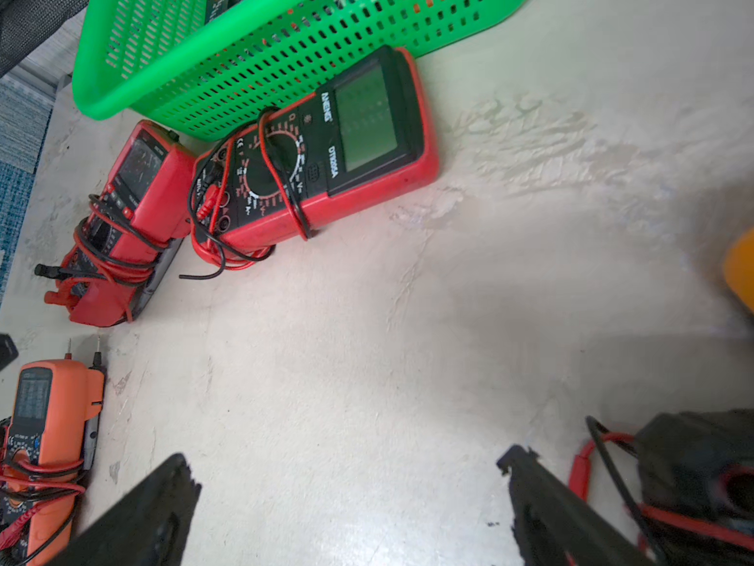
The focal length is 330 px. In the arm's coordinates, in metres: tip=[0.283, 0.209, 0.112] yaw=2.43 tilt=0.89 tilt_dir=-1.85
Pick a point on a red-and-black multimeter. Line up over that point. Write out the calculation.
Red-and-black multimeter: pixel (317, 157)
Where the gripper would land: (432, 443)
Error right in the image ≈ -0.053 m
Error up in the image ≈ 0.161 m
Image right, in the arm's axes = (cos(yaw), sin(yaw)) = (cos(2.43), sin(2.43)) = (-0.757, 0.653)
Image up, in the arm's axes = (-sin(yaw), cos(yaw)) = (-0.653, -0.757)
Move = error right × image right + error up × image up = -0.053 × (-0.757, 0.653) + 0.161 × (-0.653, -0.757) = (-0.065, -0.156) m
Goal = tip + move = (0.283, 0.209) + (-0.065, -0.156) = (0.218, 0.053) m
Distance to move = √((-0.065)² + (-0.156)²) = 0.169 m
Lined up before moving (within 0.02 m)? 0.169 ≥ 0.02, so no
